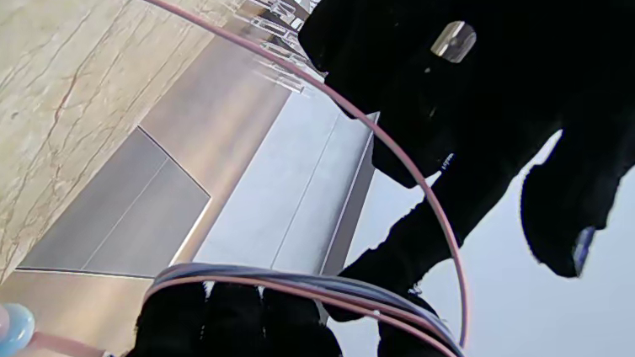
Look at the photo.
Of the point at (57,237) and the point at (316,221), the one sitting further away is the point at (316,221).
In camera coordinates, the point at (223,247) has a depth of 55.1 cm.
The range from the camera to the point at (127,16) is 35.9 cm.
